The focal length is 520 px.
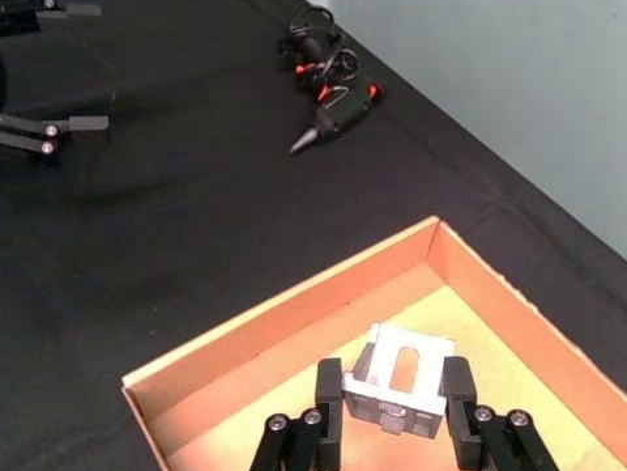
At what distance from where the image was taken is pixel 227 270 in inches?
13.20

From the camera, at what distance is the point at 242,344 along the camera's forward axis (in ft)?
0.916

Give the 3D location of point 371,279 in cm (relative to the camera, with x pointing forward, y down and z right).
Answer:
(32.0, 2.7, 3.7)

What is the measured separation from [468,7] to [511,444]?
0.734 m

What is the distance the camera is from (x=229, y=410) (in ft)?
0.904

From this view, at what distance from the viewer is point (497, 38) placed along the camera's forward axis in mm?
705

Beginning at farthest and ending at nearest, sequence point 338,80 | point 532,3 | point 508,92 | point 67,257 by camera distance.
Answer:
point 508,92
point 532,3
point 338,80
point 67,257

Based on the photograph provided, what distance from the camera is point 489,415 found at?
141 mm

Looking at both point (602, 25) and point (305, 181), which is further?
point (602, 25)

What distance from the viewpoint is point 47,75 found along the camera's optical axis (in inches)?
17.69

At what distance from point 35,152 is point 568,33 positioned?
61.1cm

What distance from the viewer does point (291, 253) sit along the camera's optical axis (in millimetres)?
348

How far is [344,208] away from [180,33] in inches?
10.82

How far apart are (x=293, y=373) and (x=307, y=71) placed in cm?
26.1

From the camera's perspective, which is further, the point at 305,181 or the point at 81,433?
the point at 305,181

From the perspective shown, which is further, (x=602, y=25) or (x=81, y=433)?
(x=602, y=25)

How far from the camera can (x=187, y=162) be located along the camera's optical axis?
0.394 m

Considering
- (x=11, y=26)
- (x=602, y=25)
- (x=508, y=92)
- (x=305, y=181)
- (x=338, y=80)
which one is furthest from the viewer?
(x=508, y=92)

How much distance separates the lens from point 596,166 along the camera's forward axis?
0.648 metres

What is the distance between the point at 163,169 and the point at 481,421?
1.015 feet

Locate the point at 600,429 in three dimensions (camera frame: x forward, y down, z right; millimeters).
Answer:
(275, 107, 157)

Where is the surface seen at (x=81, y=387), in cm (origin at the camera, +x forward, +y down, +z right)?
(27.9, 7.8, -11.9)

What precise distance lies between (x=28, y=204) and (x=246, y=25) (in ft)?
0.963
